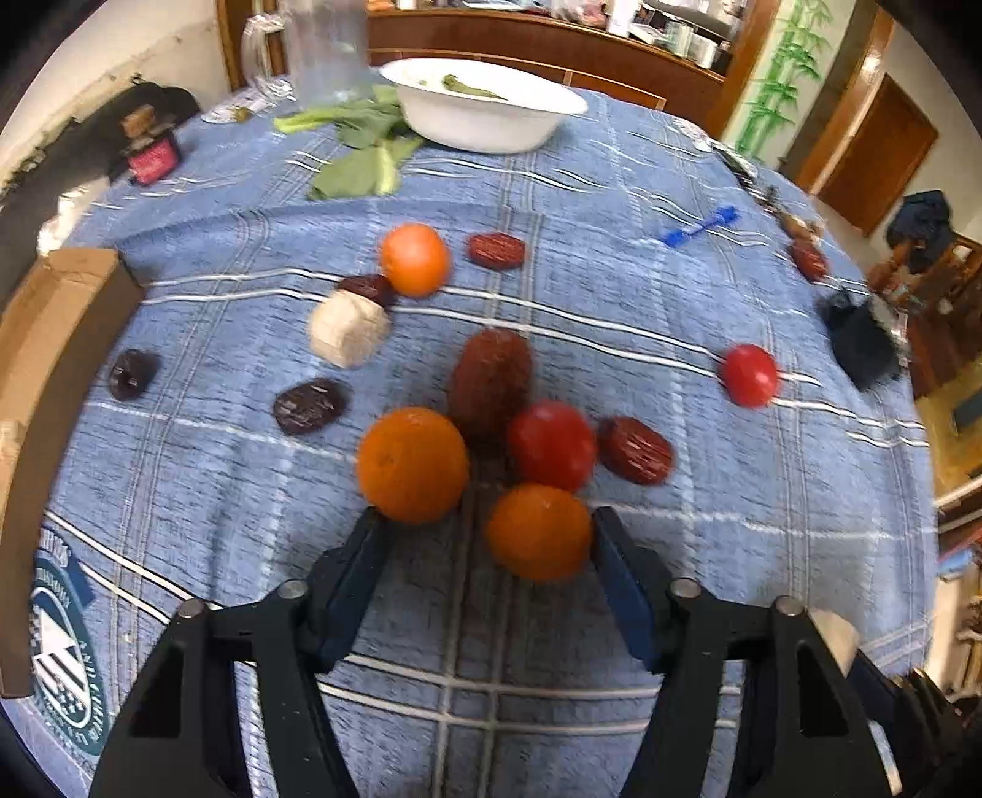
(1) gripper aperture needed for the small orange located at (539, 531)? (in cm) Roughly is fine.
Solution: roughly 3 centimeters
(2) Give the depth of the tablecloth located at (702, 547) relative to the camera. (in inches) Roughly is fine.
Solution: roughly 5 inches
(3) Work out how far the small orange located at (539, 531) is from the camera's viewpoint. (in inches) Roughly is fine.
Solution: roughly 4 inches
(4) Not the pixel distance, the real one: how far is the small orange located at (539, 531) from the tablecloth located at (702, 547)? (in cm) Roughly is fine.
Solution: roughly 8 centimeters
